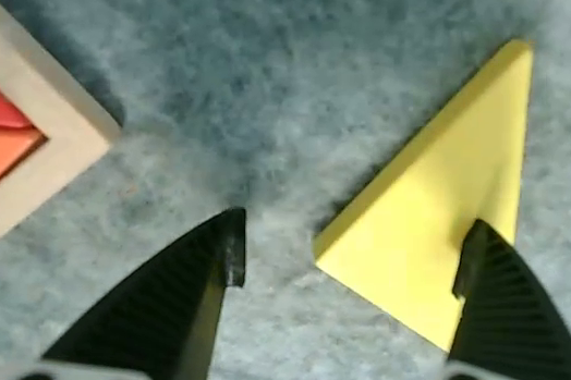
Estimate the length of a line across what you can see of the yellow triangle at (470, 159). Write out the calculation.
Actual span ≈ 6.8 cm
Edges: (375, 304), (531, 67)
Apparent span = √((531 - 375)² + (304 - 67)²) = 284 px
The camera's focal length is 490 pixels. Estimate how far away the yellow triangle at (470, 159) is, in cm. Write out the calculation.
Distance from the camera = focal length × actual span / apparent span = 490 × 6.8 / 284 = 11.7 cm
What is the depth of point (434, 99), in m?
0.114
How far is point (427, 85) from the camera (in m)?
0.112
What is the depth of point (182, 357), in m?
0.081
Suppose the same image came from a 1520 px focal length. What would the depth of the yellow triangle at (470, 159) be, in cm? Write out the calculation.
Distance from the camera = focal length × actual span / apparent span = 1520 × 6.8 / 284 = 36.4 cm
